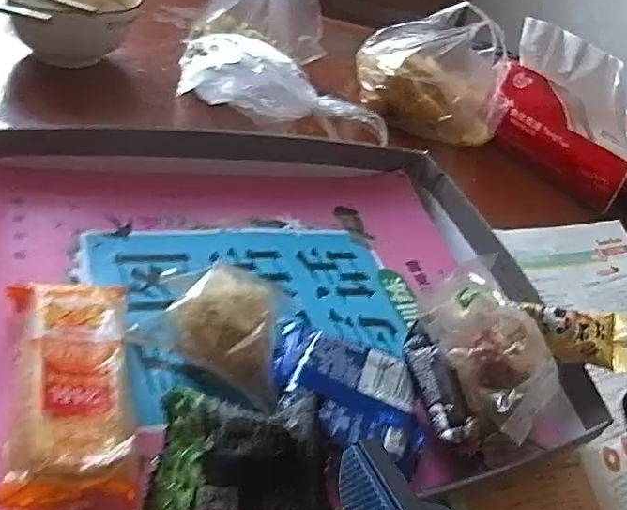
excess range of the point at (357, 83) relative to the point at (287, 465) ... 0.408 m
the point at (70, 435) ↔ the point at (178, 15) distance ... 0.542 m
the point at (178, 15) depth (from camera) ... 0.596 m
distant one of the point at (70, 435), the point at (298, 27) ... The point at (298, 27)
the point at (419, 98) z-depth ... 0.508 m
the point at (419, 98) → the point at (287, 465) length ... 0.401 m
